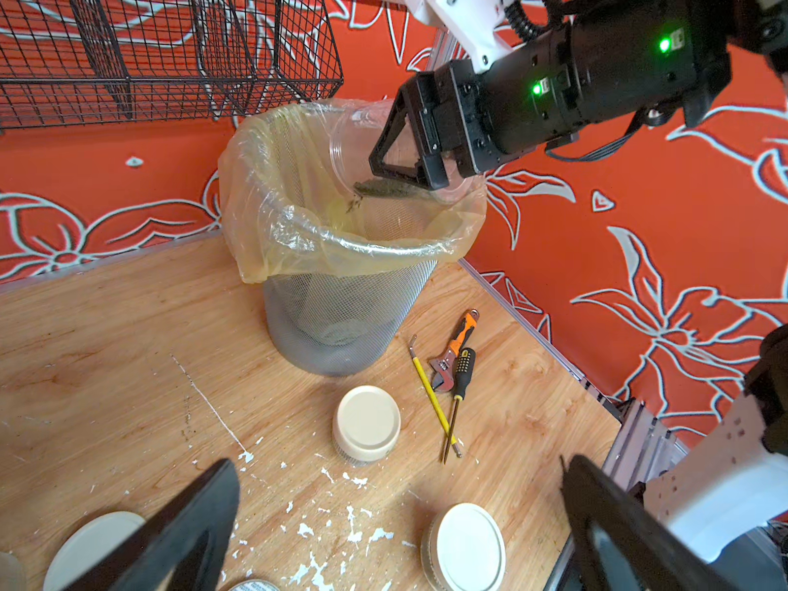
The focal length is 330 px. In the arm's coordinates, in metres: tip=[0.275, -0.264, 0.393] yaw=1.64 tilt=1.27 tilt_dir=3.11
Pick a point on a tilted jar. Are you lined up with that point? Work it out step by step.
Tilted jar: at (354, 138)
Where the gripper would land if lowered vertically: below the picture
Error right in the picture ≈ -0.032 m
Error up in the picture ≈ 0.420 m
Picture right, in the arm's axes = (cos(yaw), sin(yaw)) = (cos(1.64), sin(1.64)) = (-0.069, 0.998)
Picture up, in the arm's axes = (-sin(yaw), cos(yaw)) = (-0.998, -0.069)
Move = error right · picture right + error up · picture up = -0.032 · (-0.069, 0.998) + 0.420 · (-0.998, -0.069) = (-0.417, -0.061) m
Target = tip + move = (0.275, -0.264) + (-0.417, -0.061) = (-0.142, -0.325) m
Distance to move = √((-0.417)² + (-0.061)²) = 0.421 m
Lined up (within 0.02 m)? 0.421 ≥ 0.02, so no
